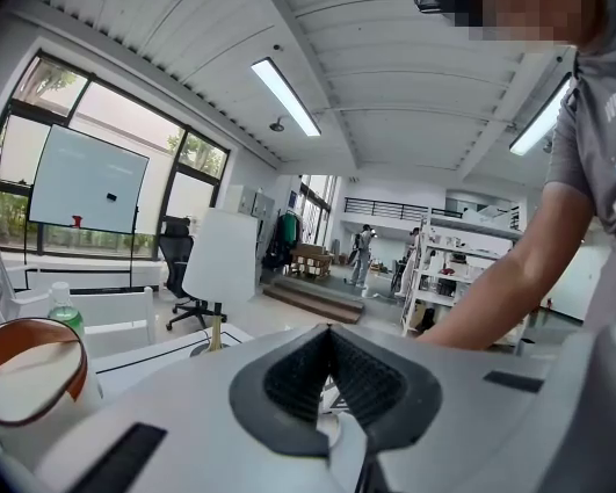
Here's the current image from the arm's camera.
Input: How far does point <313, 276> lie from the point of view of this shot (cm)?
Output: approx. 414.8 cm
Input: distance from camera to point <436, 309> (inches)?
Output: approx. 84.9 in
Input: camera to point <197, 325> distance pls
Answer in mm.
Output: approx. 1657 mm
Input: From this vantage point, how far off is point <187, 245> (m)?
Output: approx. 1.936 m
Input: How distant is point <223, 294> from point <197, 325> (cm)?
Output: approx. 185.6 cm
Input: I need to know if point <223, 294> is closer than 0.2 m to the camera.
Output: no
